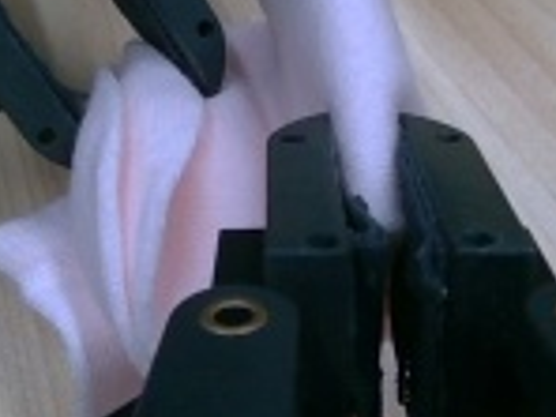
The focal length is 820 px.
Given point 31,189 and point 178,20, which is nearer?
point 178,20

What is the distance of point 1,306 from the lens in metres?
0.15

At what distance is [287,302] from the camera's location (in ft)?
0.23

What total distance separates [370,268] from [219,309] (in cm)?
2.2

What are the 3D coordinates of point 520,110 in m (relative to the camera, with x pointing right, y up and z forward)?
(0.053, 0.021, 0.175)

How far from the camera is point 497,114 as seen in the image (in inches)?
6.88

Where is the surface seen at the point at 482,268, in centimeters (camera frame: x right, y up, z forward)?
(1.8, -0.5, 7.2)

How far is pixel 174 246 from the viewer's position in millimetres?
100

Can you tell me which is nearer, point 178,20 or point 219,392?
point 219,392

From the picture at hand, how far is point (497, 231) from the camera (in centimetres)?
7.5

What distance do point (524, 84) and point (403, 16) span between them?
1.25 inches

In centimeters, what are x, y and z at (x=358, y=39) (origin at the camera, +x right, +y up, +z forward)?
(1.0, 2.0, 9.4)

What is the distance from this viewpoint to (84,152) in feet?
0.36

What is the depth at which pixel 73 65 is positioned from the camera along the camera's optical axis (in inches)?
6.94

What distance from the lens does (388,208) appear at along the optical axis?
3.53 inches

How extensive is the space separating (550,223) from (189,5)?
83 mm

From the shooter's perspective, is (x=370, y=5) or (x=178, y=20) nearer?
(x=370, y=5)

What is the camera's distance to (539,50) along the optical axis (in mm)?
184

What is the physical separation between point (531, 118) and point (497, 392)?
11.1cm

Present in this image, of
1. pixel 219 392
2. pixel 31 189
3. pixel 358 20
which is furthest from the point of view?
pixel 31 189

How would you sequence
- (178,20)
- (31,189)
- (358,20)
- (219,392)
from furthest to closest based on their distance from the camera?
1. (31,189)
2. (178,20)
3. (358,20)
4. (219,392)

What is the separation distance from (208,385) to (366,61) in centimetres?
4.6
